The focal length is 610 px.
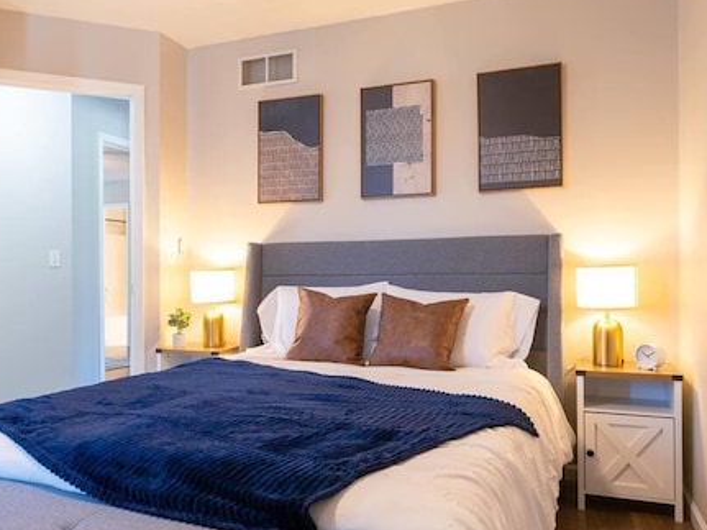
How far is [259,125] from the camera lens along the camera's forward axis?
382 centimetres

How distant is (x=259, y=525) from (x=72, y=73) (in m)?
3.24

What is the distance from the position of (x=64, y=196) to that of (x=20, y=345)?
1.12m

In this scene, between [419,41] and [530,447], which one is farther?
[419,41]

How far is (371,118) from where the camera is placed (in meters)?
3.55

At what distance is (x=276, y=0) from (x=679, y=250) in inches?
96.1

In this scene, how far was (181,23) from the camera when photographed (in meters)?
3.63

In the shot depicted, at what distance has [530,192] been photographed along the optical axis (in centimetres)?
327

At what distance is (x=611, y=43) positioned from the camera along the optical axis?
10.4ft

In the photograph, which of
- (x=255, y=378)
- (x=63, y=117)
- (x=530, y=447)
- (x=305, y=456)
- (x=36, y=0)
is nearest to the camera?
(x=305, y=456)

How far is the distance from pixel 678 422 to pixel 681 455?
0.16 m

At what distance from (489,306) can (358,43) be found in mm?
1754

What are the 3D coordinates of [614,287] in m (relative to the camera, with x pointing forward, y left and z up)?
(2.89, -1.20, -0.11)

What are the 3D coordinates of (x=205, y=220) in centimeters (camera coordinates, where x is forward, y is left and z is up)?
(396, 98, 29)

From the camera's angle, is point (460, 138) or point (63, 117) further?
point (63, 117)

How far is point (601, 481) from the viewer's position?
2782 mm

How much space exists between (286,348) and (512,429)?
1594 millimetres

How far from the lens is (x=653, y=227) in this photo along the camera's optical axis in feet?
10.1

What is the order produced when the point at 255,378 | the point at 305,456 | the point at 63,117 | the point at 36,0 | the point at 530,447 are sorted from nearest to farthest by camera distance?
the point at 305,456 → the point at 530,447 → the point at 255,378 → the point at 36,0 → the point at 63,117

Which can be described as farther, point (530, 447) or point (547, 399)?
point (547, 399)

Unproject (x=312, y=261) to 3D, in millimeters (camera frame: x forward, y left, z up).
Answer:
(3569, 247, 19)

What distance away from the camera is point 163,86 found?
3.76 m

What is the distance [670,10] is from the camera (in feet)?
10.1
